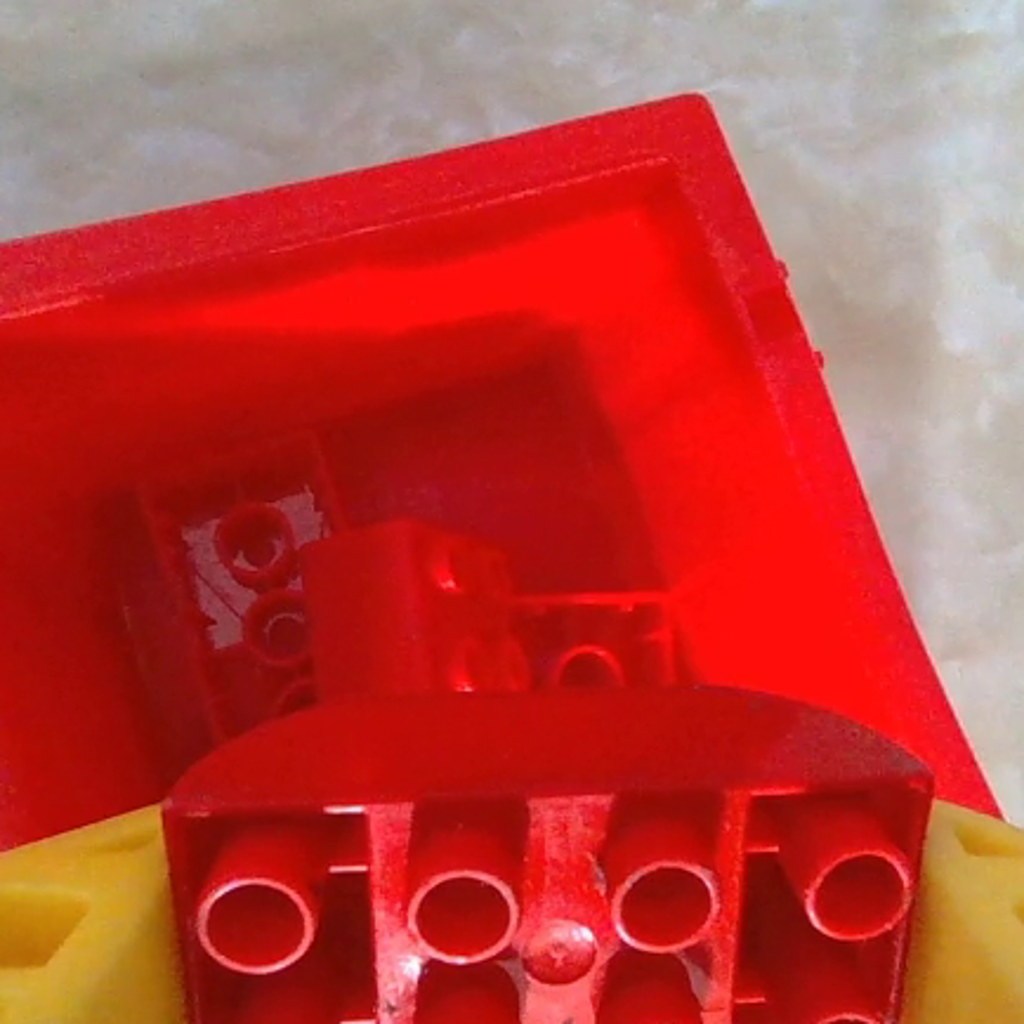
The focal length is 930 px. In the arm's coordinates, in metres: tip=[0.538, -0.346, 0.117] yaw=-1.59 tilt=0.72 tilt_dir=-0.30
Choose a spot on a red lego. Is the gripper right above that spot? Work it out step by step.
Red lego: pixel (548, 883)
Going straight down, the gripper lands at: (551, 849)
Offset right in the image ~ -0.006 m
Offset up in the image ~ 0.000 m
Image right, in the arm's axes = (cos(yaw), sin(yaw)) = (cos(-1.59), sin(-1.59)) = (-0.019, -1.000)
Image up, in the arm's axes = (-sin(yaw), cos(yaw)) = (1.000, -0.019)
Move = offset right * image right + offset up * image up = -0.006 * (-0.019, -1.000) + 0.000 * (1.000, -0.019) = (0.000, 0.006) m
Goal = tip + move = (0.538, -0.346) + (0.000, 0.006) = (0.538, -0.340) m
Distance to move = sqrt(0.000**2 + 0.006**2) = 0.006 m
Lined up (within 0.02 m)? 0.006 < 0.02, so yes
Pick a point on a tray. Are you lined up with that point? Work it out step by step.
Tray: pixel (819, 529)
Going straight down, the gripper lands at: (551, 849)
Offset right in the image ~ 0.040 m
Offset up in the image ~ 0.038 m
Image right, in the arm's axes = (cos(yaw), sin(yaw)) = (cos(-1.59), sin(-1.59)) = (-0.019, -1.000)
Image up, in the arm's axes = (-sin(yaw), cos(yaw)) = (1.000, -0.019)
Move = offset right * image right + offset up * image up = 0.040 * (-0.019, -1.000) + 0.038 * (1.000, -0.019) = (0.037, -0.041) m
Goal = tip + move = (0.538, -0.346) + (0.037, -0.041) = (0.575, -0.387) m
Distance to move = sqrt(0.037**2 + (-0.041)**2) = 0.055 m
Lined up (within 0.02 m)? 0.055 >= 0.02, so no
